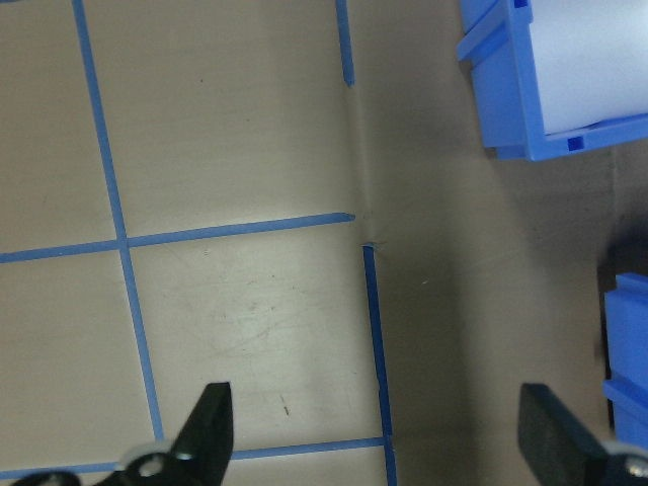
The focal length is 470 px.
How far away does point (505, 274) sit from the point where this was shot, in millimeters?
461 millimeters

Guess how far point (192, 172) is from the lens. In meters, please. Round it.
0.45 meters

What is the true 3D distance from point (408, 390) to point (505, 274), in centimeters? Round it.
15 centimeters

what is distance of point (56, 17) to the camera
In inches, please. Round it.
17 inches

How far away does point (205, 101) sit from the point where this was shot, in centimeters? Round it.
44 centimeters

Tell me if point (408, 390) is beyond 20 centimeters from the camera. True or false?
true

